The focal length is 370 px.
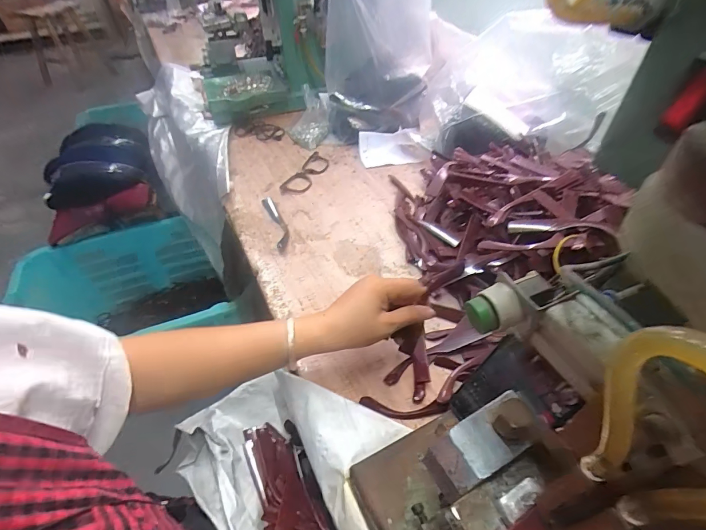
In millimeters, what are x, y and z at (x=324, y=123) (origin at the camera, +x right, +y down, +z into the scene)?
(-65, -320, 847)

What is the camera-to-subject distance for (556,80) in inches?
28.41

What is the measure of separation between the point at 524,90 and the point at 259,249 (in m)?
0.598

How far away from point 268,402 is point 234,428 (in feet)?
0.194

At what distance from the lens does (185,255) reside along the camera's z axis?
4.699 feet

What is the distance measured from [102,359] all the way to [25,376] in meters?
0.055

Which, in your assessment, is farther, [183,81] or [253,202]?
[183,81]

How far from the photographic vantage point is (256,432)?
53.7cm

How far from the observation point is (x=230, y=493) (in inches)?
15.98

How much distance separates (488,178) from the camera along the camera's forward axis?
58.3 centimetres

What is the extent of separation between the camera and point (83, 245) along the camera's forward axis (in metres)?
1.297

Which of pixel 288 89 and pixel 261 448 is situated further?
pixel 288 89

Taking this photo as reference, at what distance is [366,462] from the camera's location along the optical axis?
347 millimetres

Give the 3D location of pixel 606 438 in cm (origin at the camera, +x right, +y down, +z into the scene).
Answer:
(9.3, 6.3, 13.7)

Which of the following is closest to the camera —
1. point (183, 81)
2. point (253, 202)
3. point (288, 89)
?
point (253, 202)

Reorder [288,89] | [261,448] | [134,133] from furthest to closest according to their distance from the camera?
[134,133] → [288,89] → [261,448]

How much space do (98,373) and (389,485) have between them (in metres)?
0.268

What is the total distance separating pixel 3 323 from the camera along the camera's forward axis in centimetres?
25.3

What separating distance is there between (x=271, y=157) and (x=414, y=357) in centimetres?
56.3

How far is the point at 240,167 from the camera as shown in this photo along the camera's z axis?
794mm

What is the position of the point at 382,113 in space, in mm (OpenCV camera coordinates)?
(63, -321, 794)

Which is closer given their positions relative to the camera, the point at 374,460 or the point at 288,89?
the point at 374,460

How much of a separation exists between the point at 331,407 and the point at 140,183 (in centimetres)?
113.2
